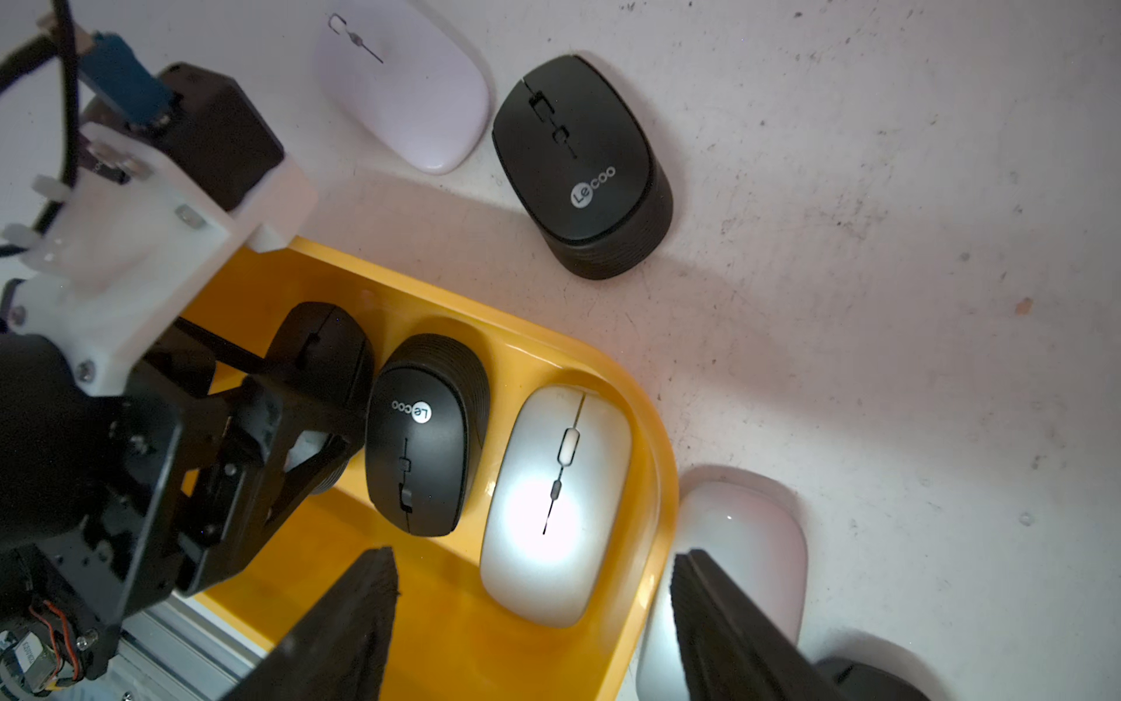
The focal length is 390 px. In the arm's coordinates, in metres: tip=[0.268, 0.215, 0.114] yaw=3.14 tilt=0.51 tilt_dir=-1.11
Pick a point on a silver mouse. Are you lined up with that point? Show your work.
Silver mouse: at (562, 475)
Going straight down, the gripper lands at: (591, 471)
Offset right in the image ≈ -0.013 m
Offset up in the image ≈ -0.003 m
Image right, in the arm's axes = (cos(yaw), sin(yaw)) = (cos(3.14), sin(3.14)) = (-1.000, 0.002)
Image up, in the arm's axes = (-sin(yaw), cos(yaw)) = (-0.002, -1.000)
Move = offset right · image right + offset up · image up = -0.013 · (-1.000, 0.002) + (-0.003) · (-0.002, -1.000) = (0.013, 0.003) m
New position = tip + move = (0.268, 0.215) + (0.013, 0.003) = (0.281, 0.218) m
Length of the move = √(0.013² + 0.003²) = 0.013 m
Lined up (within 0.02 m)? 0.013 < 0.02, so yes
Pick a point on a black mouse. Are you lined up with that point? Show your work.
Black mouse: at (581, 169)
Going straight down, the gripper lands at: (591, 471)
Offset right in the image ≈ -0.004 m
Offset up in the image ≈ 0.121 m
Image right, in the arm's axes = (cos(yaw), sin(yaw)) = (cos(3.14), sin(3.14)) = (-1.000, 0.002)
Image up, in the arm's axes = (-sin(yaw), cos(yaw)) = (-0.002, -1.000)
Move = offset right · image right + offset up · image up = -0.004 · (-1.000, 0.002) + 0.121 · (-0.002, -1.000) = (0.004, -0.121) m
New position = tip + move = (0.268, 0.215) + (0.004, -0.121) = (0.272, 0.094) m
Length of the move = √(0.004² + (-0.121)²) = 0.121 m
Lined up (within 0.02 m)? 0.121 ≥ 0.02, so no
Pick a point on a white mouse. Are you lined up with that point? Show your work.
White mouse: at (394, 69)
Going straight down, the gripper lands at: (591, 471)
Offset right in the image ≈ -0.112 m
Offset up in the image ≈ 0.194 m
Image right, in the arm's axes = (cos(yaw), sin(yaw)) = (cos(3.14), sin(3.14)) = (-1.000, 0.002)
Image up, in the arm's axes = (-sin(yaw), cos(yaw)) = (-0.002, -1.000)
Move = offset right · image right + offset up · image up = -0.112 · (-1.000, 0.002) + 0.194 · (-0.002, -1.000) = (0.112, -0.194) m
New position = tip + move = (0.268, 0.215) + (0.112, -0.194) = (0.380, 0.021) m
Length of the move = √(0.112² + (-0.194)²) = 0.224 m
Lined up (within 0.02 m)? 0.224 ≥ 0.02, so no
